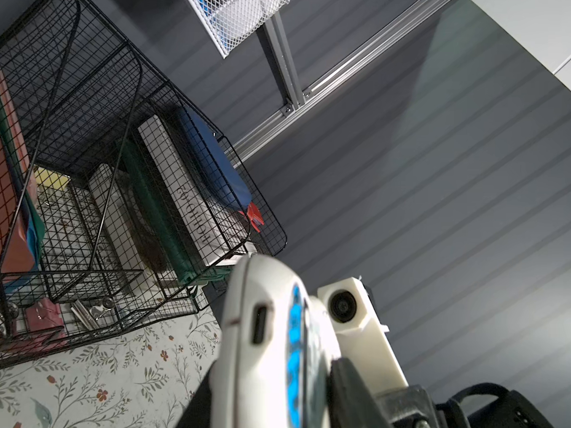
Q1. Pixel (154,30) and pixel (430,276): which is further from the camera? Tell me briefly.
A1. I'd go with pixel (430,276).

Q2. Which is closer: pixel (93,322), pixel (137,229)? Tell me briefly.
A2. Looks like pixel (93,322).

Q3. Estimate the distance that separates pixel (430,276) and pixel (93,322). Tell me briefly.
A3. Roughly 634 mm in a straight line.

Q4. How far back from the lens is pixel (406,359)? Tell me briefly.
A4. Roughly 624 mm from the viewpoint.

